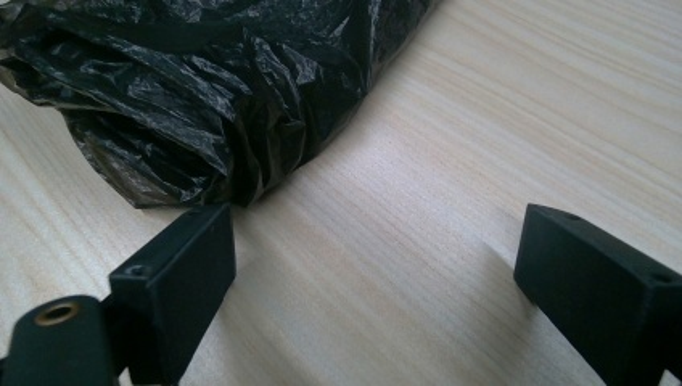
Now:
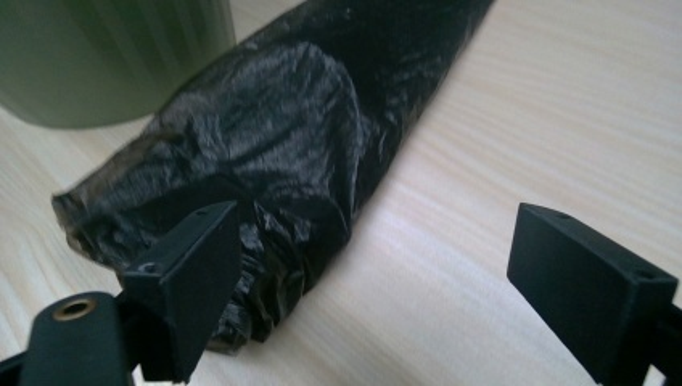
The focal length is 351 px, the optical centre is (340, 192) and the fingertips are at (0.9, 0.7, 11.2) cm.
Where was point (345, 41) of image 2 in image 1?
out of view
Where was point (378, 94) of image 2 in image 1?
out of view
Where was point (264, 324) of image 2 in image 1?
[249, 174]
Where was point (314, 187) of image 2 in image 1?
[322, 38]
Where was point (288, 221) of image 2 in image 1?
[289, 56]
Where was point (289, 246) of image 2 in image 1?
[288, 87]
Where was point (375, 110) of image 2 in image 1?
out of view
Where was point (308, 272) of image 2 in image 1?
[310, 126]
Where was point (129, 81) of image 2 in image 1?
out of view
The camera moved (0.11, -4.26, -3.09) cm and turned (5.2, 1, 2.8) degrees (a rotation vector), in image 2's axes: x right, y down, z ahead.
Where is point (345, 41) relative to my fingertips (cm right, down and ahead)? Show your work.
Match in image 1: out of view, so can't triangulate
Depth by eye ≈ 21.3 cm
Right of the camera = (x - centre x) × depth / focal length = (345 - 340) × 21.3 / 351 = 0.3 cm
Down from the camera = (y - centre y) × depth / focal length = (41 - 192) × 21.3 / 351 = -9.2 cm
Offset = (right, down, depth) - fingertips = (0.3, -9.2, 21.3) - (0.9, 0.7, 11.2) = (-0.6, -9.9, 10.1) cm
Between the fingers? no
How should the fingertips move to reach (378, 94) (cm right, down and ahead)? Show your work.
Match in image 1: out of view, so can't triangulate
Depth by eye ≈ 19.5 cm
Right of the camera = (x - centre x) × depth / focal length = (378 - 340) × 19.5 / 351 = 2.1 cm
Down from the camera = (y - centre y) × depth / focal length = (94 - 192) × 19.5 / 351 = -5.4 cm
Offset = (right, down, depth) - fingertips = (2.1, -5.4, 19.5) - (0.9, 0.7, 11.2) = (1.2, -6.1, 8.3) cm
Between the fingers? no
